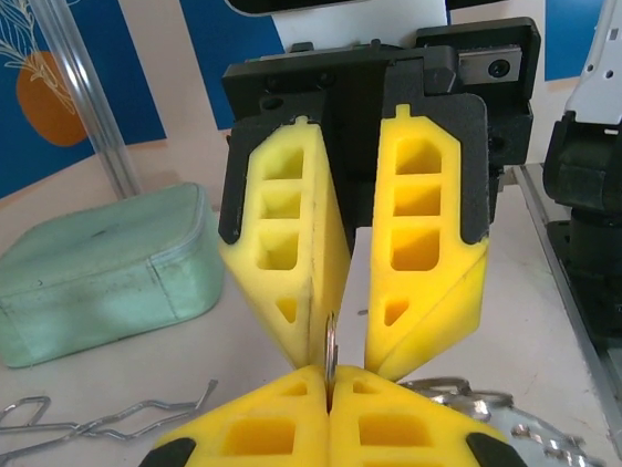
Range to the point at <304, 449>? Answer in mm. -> 62 mm
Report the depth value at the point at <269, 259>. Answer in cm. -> 11 cm
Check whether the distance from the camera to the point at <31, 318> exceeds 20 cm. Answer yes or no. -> Yes
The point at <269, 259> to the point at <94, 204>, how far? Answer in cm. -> 83 cm
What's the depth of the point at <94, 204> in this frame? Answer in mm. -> 838 mm
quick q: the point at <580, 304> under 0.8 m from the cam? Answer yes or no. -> Yes
